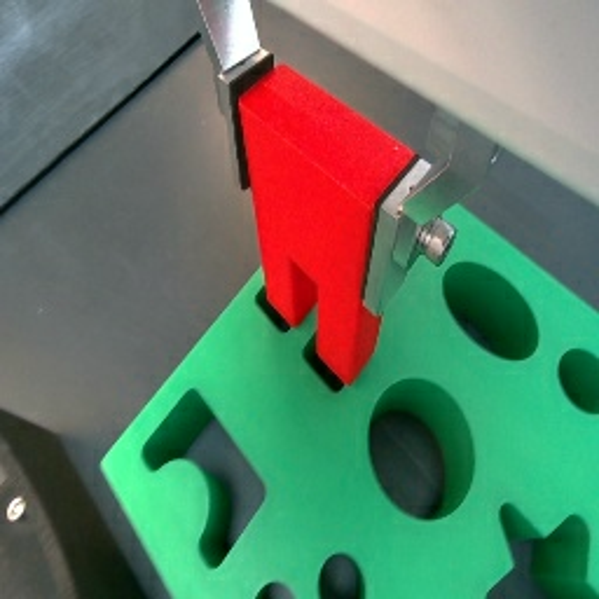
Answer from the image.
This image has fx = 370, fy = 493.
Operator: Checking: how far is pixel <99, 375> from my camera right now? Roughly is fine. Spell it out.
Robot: ten inches
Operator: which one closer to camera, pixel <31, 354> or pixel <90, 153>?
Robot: pixel <31, 354>
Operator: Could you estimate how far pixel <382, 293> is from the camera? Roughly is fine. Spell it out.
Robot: five inches
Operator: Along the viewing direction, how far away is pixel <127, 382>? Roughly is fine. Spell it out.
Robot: ten inches
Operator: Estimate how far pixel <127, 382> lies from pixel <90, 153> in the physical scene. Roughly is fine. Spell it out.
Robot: seven inches
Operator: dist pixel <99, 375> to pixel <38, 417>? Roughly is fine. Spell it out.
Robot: two inches
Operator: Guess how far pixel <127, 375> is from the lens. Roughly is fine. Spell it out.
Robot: ten inches
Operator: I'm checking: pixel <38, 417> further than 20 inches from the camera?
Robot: no
